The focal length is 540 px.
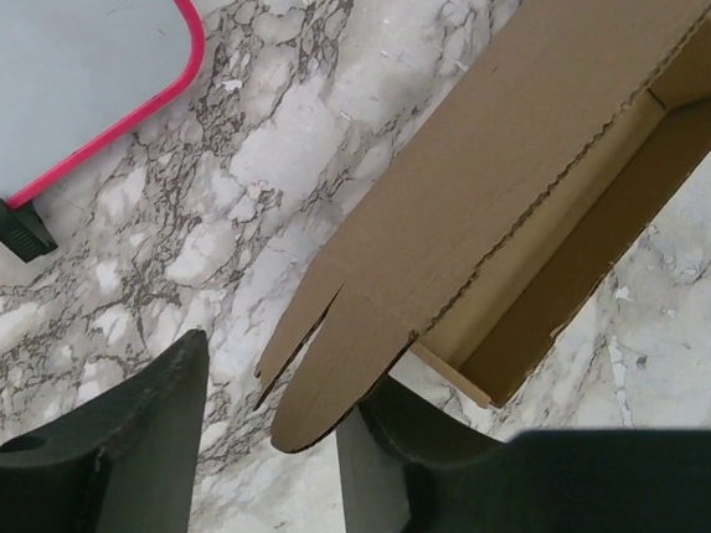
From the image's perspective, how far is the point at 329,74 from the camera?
0.868 ft

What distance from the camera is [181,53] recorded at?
217mm

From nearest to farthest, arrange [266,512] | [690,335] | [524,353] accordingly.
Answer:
[524,353], [266,512], [690,335]

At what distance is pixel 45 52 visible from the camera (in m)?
0.189

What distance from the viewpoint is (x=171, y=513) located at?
0.096 metres

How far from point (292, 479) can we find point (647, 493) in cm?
25.8

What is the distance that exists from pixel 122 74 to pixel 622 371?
278 mm

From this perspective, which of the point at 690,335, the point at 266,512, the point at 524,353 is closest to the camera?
the point at 524,353

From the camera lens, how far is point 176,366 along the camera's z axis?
0.360 ft

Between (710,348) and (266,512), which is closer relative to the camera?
(266,512)

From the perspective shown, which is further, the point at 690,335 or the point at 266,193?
the point at 690,335

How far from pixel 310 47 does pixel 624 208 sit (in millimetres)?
165

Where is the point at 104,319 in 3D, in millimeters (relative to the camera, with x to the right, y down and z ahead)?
(-124, 26, 253)

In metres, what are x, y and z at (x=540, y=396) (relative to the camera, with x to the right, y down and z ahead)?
(0.093, 0.066, 0.285)

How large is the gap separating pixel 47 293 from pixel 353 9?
20.5 centimetres

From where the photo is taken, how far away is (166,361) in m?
0.115

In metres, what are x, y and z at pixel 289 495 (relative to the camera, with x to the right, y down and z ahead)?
(-0.034, 0.117, 0.269)

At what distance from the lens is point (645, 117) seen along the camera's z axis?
0.286 m

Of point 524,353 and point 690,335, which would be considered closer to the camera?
point 524,353

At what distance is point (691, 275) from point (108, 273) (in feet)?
0.968

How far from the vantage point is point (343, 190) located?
0.877 ft

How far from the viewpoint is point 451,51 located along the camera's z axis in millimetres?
272

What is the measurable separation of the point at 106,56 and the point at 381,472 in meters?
0.200
